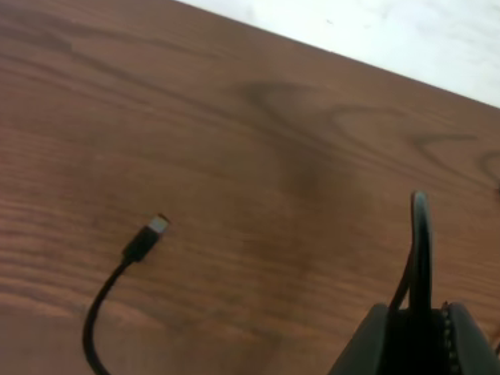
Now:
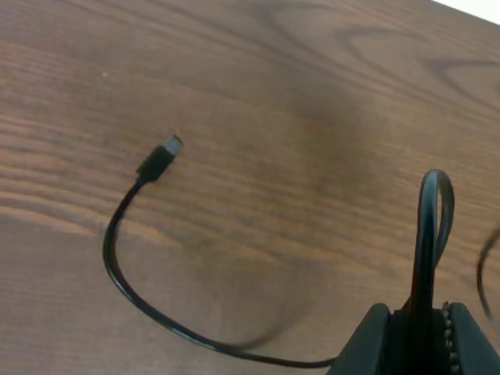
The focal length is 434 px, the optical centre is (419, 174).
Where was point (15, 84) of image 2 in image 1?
[11, 168]
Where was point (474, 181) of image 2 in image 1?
[454, 252]
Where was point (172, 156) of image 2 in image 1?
[158, 235]
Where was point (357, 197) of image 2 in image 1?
[339, 272]
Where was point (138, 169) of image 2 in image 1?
[124, 249]
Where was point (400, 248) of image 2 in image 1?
hidden
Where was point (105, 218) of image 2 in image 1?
[88, 300]
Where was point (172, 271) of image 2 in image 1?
[152, 353]
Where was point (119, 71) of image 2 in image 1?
[112, 153]
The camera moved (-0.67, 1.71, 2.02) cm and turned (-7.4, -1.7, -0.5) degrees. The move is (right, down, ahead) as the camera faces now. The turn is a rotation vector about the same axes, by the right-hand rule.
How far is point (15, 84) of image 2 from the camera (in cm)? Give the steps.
Match in image 1: (11, 168)
Lens distortion: too large to triangulate
Estimated depth ~ 33.2 cm
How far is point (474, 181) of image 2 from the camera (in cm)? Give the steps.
Match in image 1: (454, 252)
Lens distortion: small
With the camera's turn undone = (454, 252) rotated by (7.4, 1.7, 0.5) degrees = (466, 196)
Disparity in y = 196 - 181 = 15 px
Pixels from centre = 196 - 174 = 22 px
Depth = (focal length * move down - pixels from centre * move ahead) / disparity = (434 * 1.71 - 22 * 2.02) / 15 = (742.14 - 44.44) / 15 = 697.7 / 15 = 46.5 cm
